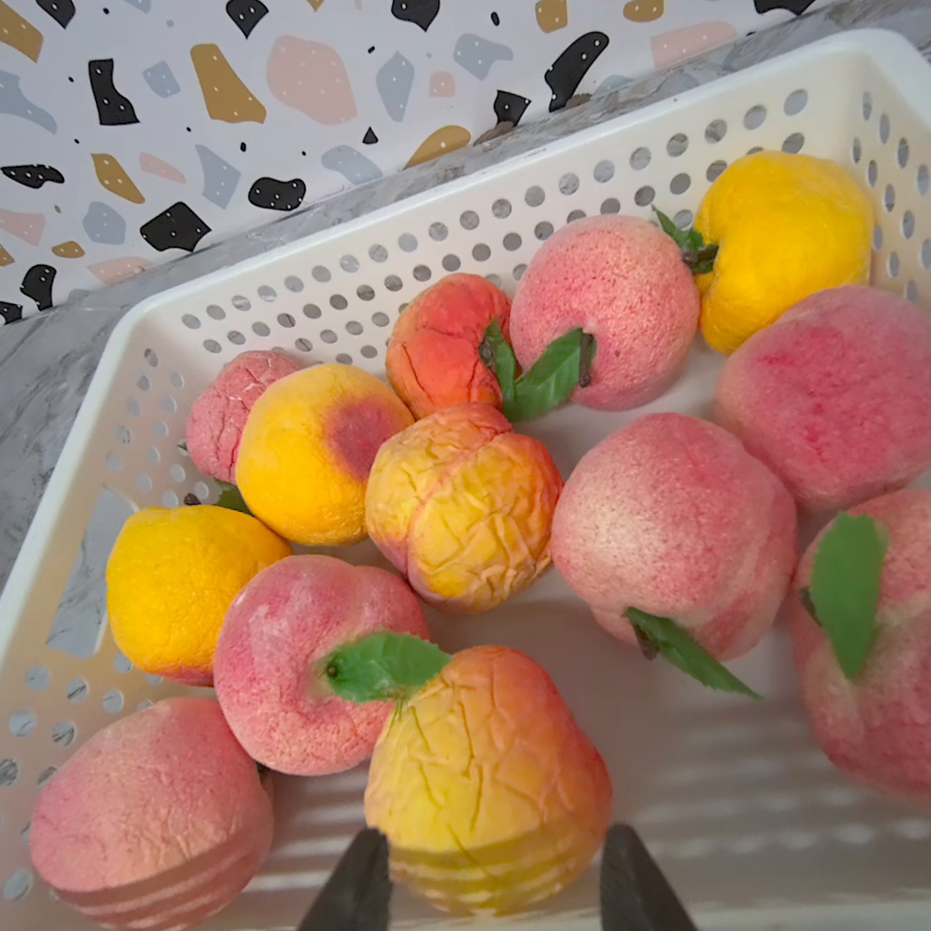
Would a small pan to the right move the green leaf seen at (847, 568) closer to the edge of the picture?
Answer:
no
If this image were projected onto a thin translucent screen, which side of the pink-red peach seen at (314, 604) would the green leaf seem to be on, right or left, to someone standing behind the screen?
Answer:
left
